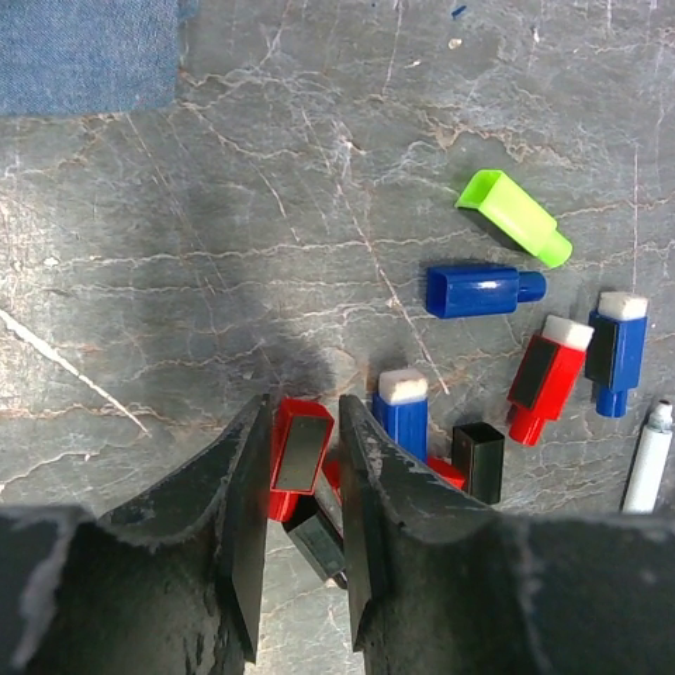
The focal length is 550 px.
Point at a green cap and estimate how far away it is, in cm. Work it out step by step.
Pixel: (492, 193)
Edges: (508, 235), (532, 198)
Span in the image = sqrt((532 - 508)**2 + (235 - 198)**2) = 44 px
True span ~ 1.1 cm
Depth = focal length * true span / span in the image = 550 * 1.1 / 44 = 13.8 cm
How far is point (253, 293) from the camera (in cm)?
14.4
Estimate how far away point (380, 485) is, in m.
0.09
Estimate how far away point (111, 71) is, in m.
0.10
